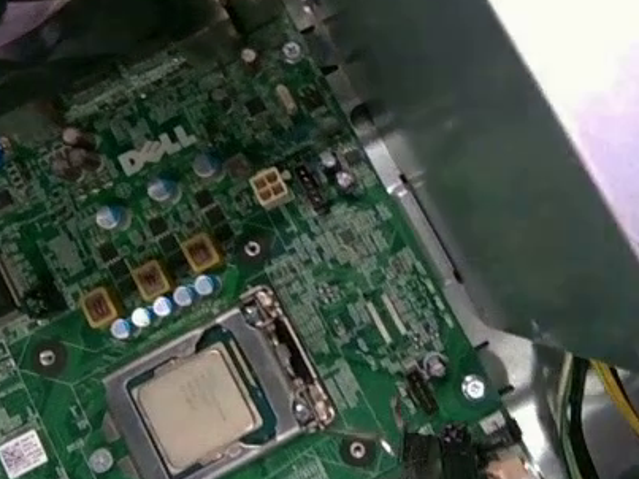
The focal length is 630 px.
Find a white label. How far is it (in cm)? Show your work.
Pixel: (22, 454)
Opposite edges: (3, 464), (41, 445)
Span in the image = √((41 − 3)² + (464 − 445)²) = 42 px
True span ≈ 1.3 cm
Distance = focal length × true span ÷ span in the image = 630 × 1.3 ÷ 42 = 19.5 cm
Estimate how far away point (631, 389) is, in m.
0.22
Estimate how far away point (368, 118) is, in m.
0.23
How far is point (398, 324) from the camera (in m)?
0.21
